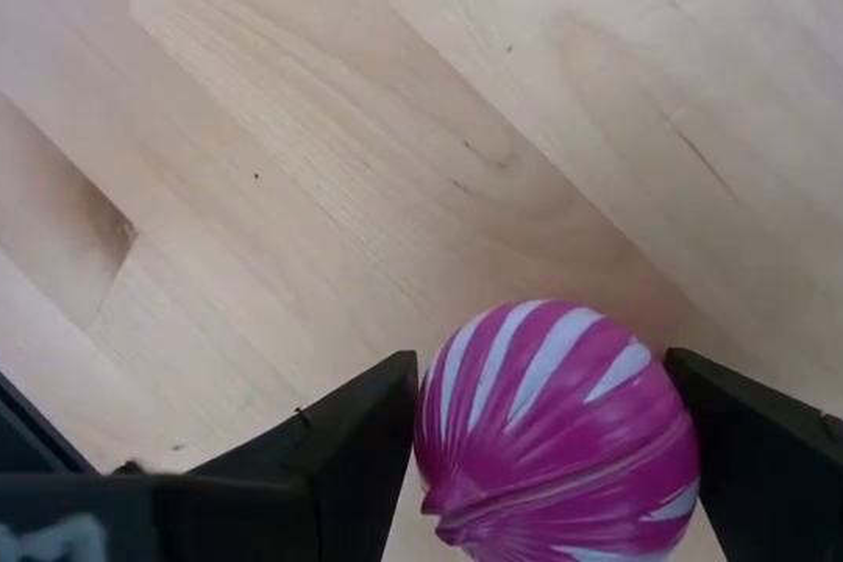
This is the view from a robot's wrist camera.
Question: What is the fingertip distance to the purple striped toy?
Answer: Approx. 1.2 inches.

